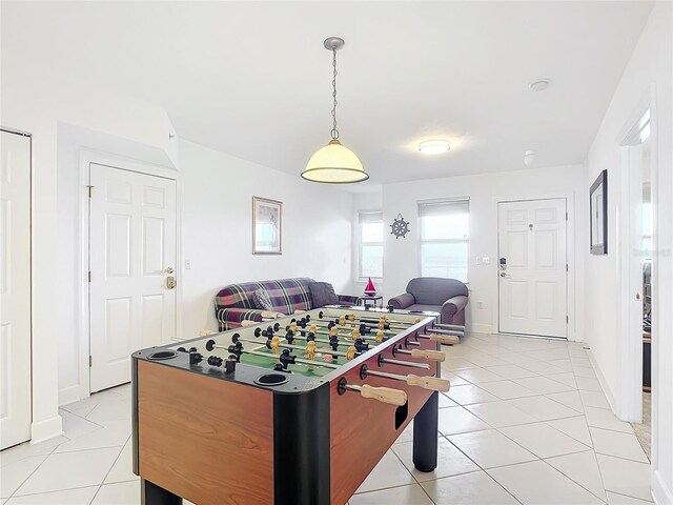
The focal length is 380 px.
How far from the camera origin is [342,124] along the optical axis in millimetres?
3527

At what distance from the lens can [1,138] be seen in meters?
2.23

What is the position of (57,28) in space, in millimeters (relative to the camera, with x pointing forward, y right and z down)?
(2078, -1524, -1220)

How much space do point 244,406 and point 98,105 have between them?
104 inches

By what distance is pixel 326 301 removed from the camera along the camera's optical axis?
5344 mm

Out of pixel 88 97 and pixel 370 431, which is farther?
pixel 88 97

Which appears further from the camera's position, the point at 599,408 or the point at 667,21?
the point at 599,408

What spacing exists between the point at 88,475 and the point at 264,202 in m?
3.62

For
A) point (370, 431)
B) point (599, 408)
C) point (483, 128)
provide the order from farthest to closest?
point (483, 128), point (599, 408), point (370, 431)

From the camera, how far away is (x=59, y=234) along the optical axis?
2.96 metres

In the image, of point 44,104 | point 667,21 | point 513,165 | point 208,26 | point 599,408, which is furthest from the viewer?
point 513,165

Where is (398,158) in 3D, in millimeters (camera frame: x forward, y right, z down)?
(4754, 768, -1175)

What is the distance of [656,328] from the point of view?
5.95 feet

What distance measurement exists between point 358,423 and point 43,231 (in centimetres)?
237

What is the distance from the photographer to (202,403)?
1.13 metres

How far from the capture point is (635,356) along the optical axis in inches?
101

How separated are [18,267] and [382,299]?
16.1 ft

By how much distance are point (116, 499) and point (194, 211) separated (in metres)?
2.79

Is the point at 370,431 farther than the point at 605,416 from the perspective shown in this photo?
No

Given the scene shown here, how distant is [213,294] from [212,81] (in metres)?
2.39

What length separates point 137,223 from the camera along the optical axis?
3.49 m

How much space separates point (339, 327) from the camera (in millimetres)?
2117

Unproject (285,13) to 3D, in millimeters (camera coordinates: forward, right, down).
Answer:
(1915, -257, -1204)
